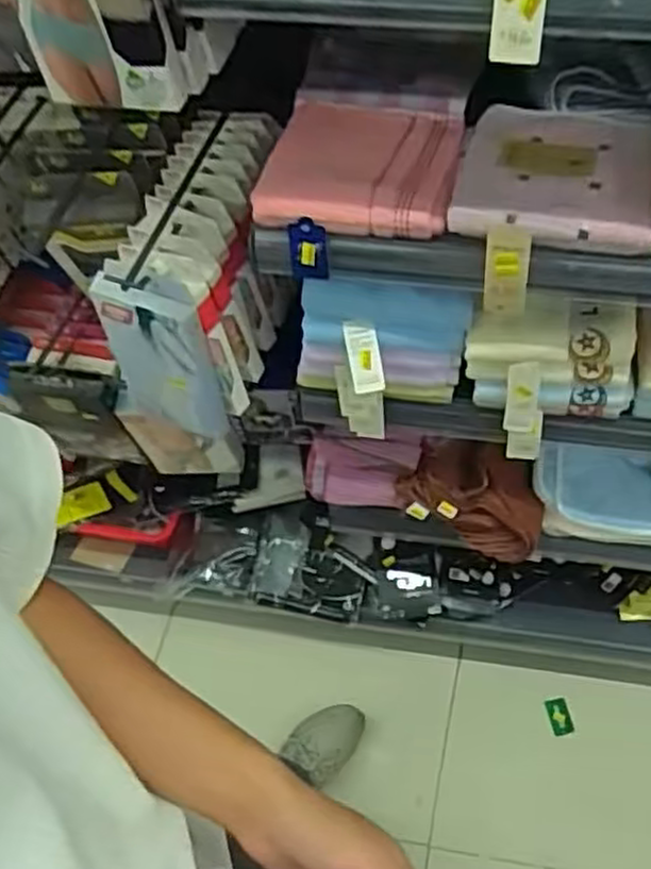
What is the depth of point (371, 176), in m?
0.748
